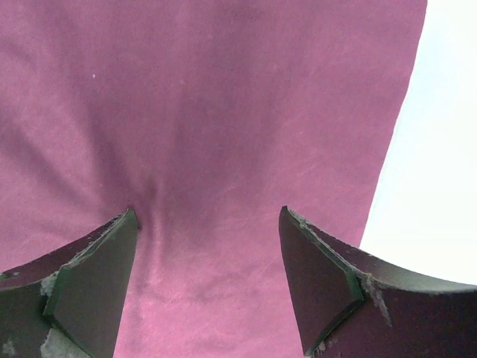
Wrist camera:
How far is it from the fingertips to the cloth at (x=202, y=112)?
~0.049 metres
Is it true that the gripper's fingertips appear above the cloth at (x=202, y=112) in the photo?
no
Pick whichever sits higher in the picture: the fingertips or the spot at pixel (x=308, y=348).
the fingertips
